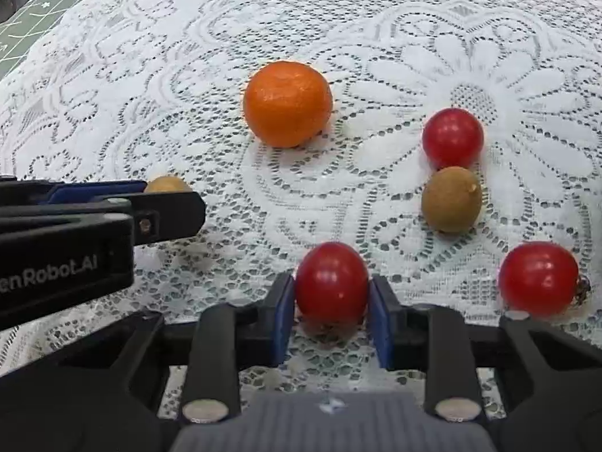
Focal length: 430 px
In a camera frame with z pointing forward, is the z-offset from the red tomato seen at (332,282) to the orange seen at (288,103) negative or positive?
Options: negative | positive
positive

With pixel rows counted downward from the top edge, which has the larger row number, the orange seen at (288,103) or the red tomato seen at (332,282)?
Options: the orange | the red tomato
the red tomato

If a scanner read this picture from top to bottom, which of the red tomato seen at (332,282) or the orange seen at (288,103) would get scanned first?
Options: the red tomato | the orange
the orange

